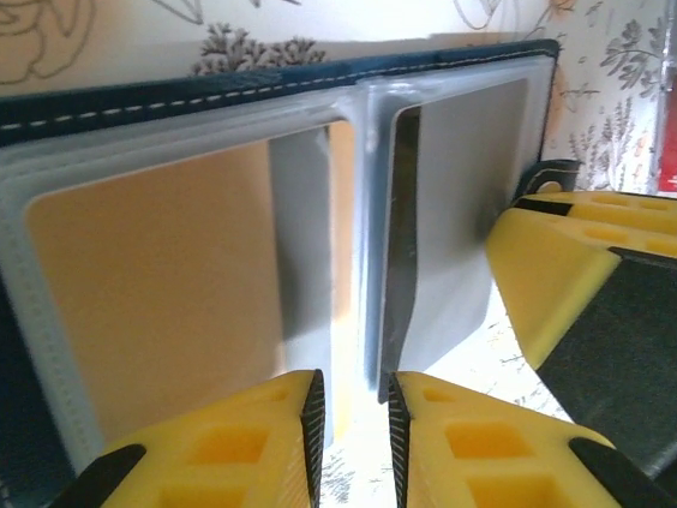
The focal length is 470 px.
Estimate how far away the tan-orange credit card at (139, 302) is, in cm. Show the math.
Real size ~ 3.7 cm
Opposite edges: (63, 322), (276, 268)
Size in pixels = sqrt((276 - 63)**2 + (322 - 268)**2) = 220 px
Distance = focal length * real size / size in pixels = 470 * 3.7 / 220 = 7.9 cm
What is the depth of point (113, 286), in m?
0.070
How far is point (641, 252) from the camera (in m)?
0.100
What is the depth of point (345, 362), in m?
0.118
